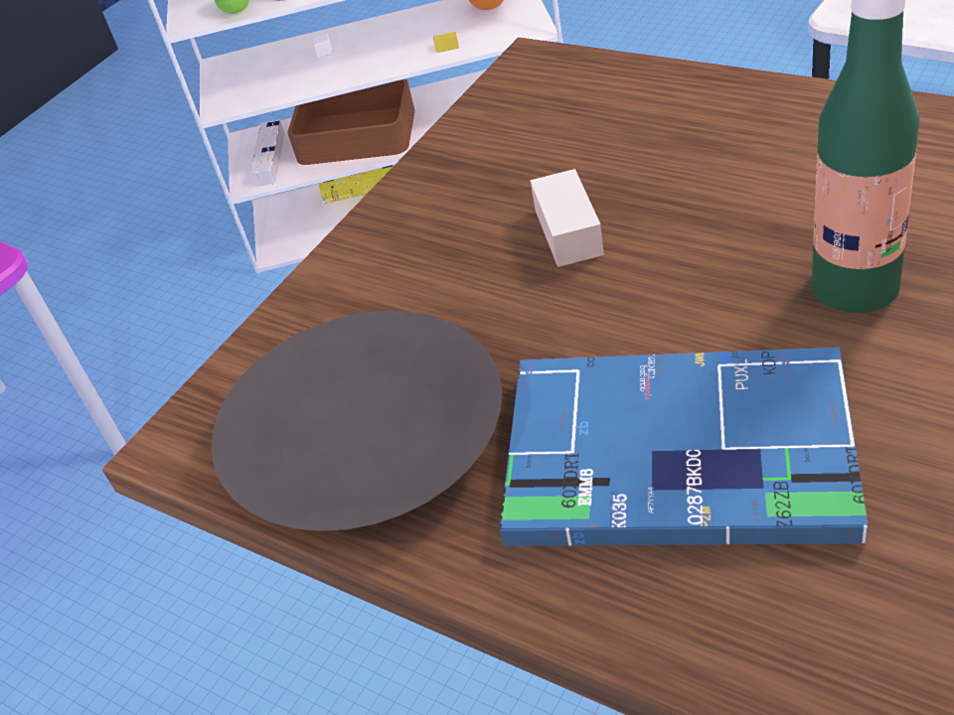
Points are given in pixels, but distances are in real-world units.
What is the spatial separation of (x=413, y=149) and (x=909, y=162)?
1.512 ft

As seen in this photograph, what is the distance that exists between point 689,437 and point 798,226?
23.9 cm

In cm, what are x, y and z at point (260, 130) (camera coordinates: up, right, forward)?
(47.4, -45.1, 236.4)

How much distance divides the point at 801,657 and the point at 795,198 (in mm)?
405

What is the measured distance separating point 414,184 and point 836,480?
47.1 centimetres

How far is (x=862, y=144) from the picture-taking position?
68.9 cm

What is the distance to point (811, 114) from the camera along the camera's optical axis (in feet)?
3.146

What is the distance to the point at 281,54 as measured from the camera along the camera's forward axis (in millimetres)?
2279

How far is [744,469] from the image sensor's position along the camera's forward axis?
682 millimetres

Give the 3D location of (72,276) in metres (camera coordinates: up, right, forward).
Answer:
(0.178, -0.889, 2.487)

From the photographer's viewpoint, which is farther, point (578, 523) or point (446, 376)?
point (446, 376)

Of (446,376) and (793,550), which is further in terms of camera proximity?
(446,376)

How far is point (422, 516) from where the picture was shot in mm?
719

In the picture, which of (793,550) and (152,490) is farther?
(152,490)

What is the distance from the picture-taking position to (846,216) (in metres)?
0.731

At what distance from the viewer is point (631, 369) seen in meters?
0.757

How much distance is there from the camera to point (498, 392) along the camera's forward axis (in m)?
0.751
